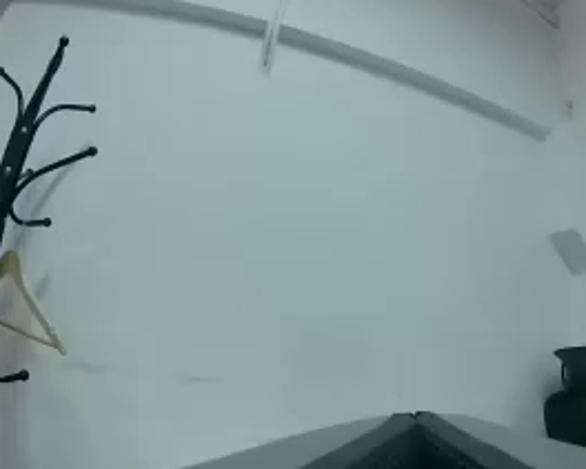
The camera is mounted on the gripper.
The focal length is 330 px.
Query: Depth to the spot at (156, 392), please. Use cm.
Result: Roughly 85.2 centimeters
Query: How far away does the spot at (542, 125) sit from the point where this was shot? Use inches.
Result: Roughly 47.5 inches
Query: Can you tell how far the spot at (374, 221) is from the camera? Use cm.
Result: Roughly 104.3 centimeters
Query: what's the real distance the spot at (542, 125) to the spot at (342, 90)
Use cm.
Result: Roughly 94.7 centimeters
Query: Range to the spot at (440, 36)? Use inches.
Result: Roughly 48.5 inches
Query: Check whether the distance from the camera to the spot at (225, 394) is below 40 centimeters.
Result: No
